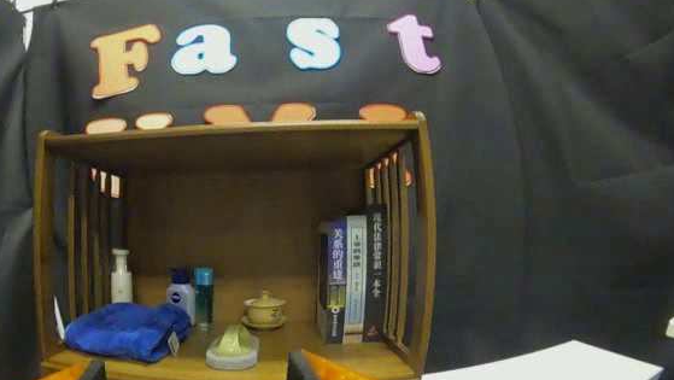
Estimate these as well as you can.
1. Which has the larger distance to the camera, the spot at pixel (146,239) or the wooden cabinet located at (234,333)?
The spot at pixel (146,239).
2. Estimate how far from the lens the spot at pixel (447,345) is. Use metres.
1.369 m.
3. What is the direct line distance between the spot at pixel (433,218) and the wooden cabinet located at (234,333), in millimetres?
354 mm.
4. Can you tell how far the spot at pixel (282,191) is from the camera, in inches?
35.4 in.
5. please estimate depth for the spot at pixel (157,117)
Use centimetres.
142.4 cm.
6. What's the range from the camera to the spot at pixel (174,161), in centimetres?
70.5 cm.
